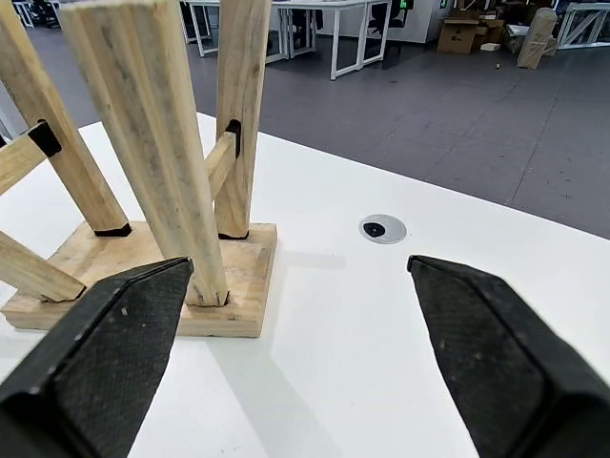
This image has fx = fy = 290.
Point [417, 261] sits 9.8 centimeters from the camera.
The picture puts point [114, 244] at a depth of 33.1 centimeters.
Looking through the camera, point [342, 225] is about 38.1 centimeters away.
